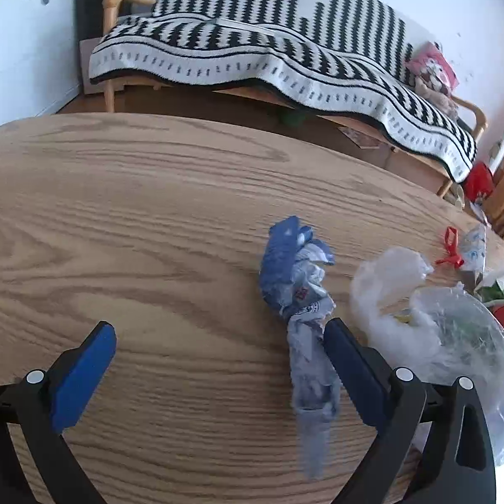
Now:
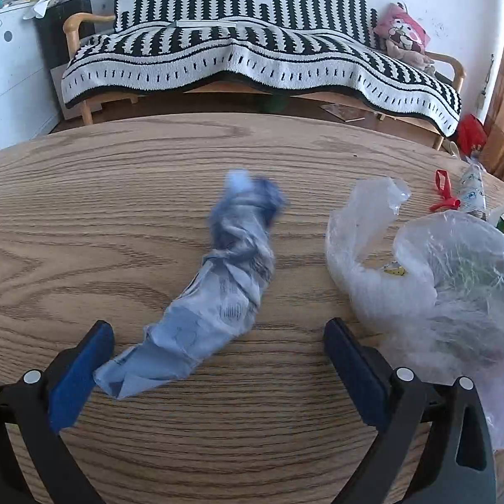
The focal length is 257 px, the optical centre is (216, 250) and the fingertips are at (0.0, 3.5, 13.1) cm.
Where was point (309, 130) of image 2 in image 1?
[340, 166]
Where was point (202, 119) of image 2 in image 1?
[243, 133]
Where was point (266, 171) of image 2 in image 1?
[300, 202]
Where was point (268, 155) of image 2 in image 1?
[303, 187]
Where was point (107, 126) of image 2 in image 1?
[145, 120]
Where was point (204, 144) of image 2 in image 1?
[245, 162]
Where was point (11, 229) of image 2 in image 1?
[36, 211]
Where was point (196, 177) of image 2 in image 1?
[237, 197]
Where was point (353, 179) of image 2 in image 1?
[374, 224]
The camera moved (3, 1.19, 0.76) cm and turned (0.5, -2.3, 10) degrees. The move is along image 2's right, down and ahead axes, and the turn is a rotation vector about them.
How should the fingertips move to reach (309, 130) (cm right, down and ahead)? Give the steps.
Match in image 1: (340, 166)
Lens distortion: too large to triangulate
Estimated depth ≈ 22.9 cm
Right of the camera ≈ 9.4 cm
Down from the camera ≈ -12.3 cm
Offset = (right, down, depth) − fingertips = (9.4, -12.3, 22.9) − (0.0, 3.5, 13.1) = (9.4, -15.8, 9.8) cm
Would closing now pinch that exact spot? no
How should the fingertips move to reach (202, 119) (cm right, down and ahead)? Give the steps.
Match in image 1: (243, 133)
Lens distortion: significant, but it mostly cancels in the depth
Corrected for the turn = (243, 133) rotated by (-0.5, 2.3, -10) degrees = (233, 131)
Shift in x = 233 − 202 = 31 px
Pixels from centre = 233 − 216 = 17 px
Depth = (focal length × move right − pixels from centre × move ahead) ÷ shift = (257 × 3 − 17 × 0.76) ÷ 31 = (771 − 12.92) ÷ 31 = 758.08 ÷ 31 = 24.5 cm
Right of the camera ≈ -1.5 cm
Down from the camera ≈ -13.9 cm
Offset = (right, down, depth) − fingertips = (-1.5, -13.9, 24.5) − (0.0, 3.5, 13.1) = (-1.5, -17.4, 11.4) cm
Would closing now pinch that exact spot? no
